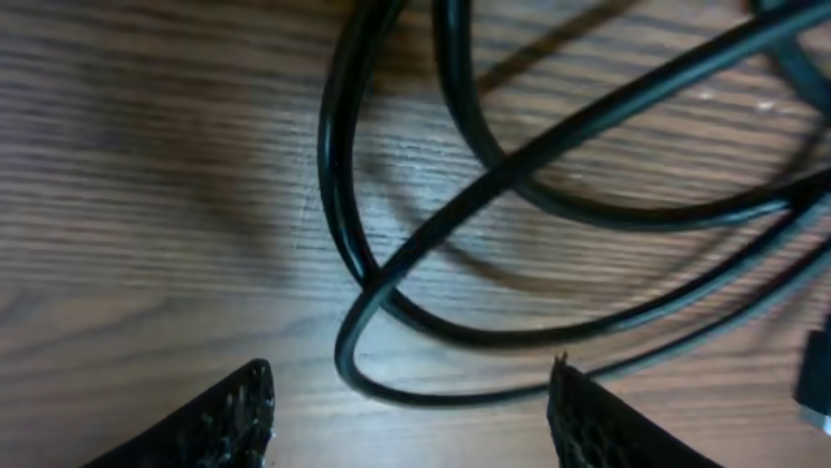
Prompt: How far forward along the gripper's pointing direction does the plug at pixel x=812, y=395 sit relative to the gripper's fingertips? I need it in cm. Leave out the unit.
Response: 1.8

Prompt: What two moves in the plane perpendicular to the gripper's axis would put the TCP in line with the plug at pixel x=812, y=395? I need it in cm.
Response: 11.5 to the right, then 2.3 down

